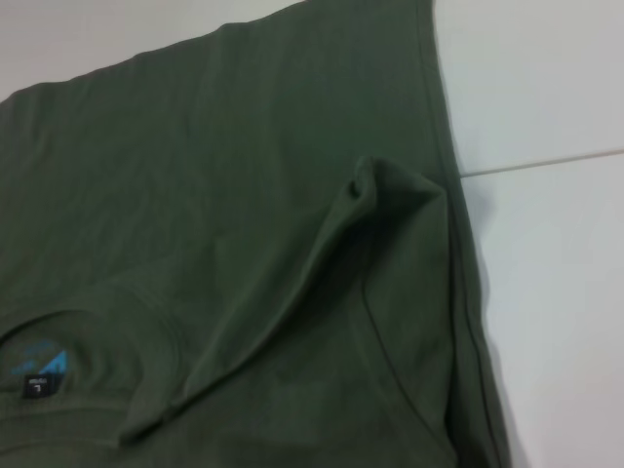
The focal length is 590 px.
camera to the surface at 373,141 distance pls
In mm, please. Digits only.
372
Which is closer: the surface at 601,62, the surface at 448,260?
surface at 448,260
In terms of depth, which comes first from the camera: the surface at 392,35 or the surface at 43,429?
surface at 43,429
